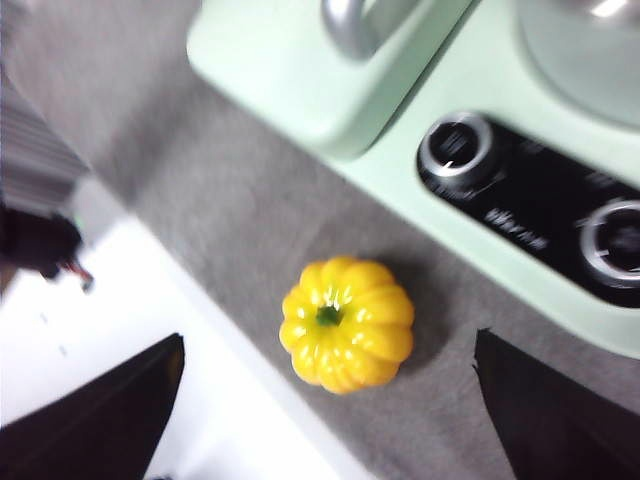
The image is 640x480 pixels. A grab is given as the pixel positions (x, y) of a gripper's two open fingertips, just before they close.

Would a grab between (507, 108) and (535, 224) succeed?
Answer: No

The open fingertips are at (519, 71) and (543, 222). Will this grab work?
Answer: No

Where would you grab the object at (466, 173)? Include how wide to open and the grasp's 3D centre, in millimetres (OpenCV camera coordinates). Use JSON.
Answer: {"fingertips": [[413, 184], [517, 125]], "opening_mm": 57, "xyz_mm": [69, -42, 231]}

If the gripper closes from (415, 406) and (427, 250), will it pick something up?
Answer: No

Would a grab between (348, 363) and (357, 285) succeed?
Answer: No

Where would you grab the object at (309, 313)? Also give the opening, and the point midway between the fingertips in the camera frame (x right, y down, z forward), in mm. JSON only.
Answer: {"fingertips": [[344, 399], [361, 253]], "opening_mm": 90, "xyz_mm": [16, 53, 281]}

